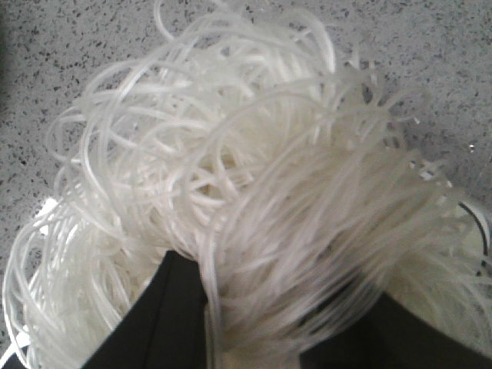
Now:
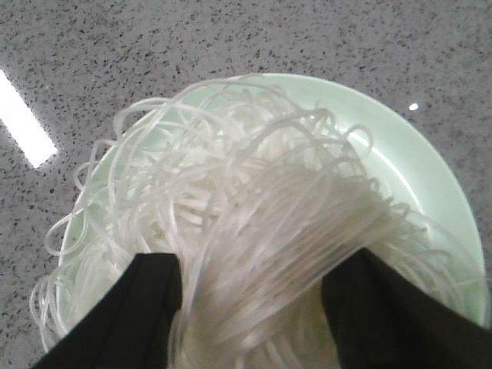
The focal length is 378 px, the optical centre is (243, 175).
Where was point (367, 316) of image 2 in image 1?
on the gripper
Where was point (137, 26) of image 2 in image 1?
out of view
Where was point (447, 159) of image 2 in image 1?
out of view
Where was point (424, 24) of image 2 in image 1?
out of view
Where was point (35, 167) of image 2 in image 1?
out of view
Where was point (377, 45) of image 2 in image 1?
out of view
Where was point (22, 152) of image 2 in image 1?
out of view
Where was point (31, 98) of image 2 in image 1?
out of view
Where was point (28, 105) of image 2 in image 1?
out of view
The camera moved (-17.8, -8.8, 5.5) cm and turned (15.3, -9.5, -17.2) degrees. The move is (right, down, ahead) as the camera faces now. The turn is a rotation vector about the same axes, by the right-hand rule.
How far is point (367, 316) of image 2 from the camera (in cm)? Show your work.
In image 1: it moves with the camera, so can't triangulate
Depth by eye: about 8.8 cm
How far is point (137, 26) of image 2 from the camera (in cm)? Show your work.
In image 1: out of view, so can't triangulate
Depth by eye: about 24.9 cm
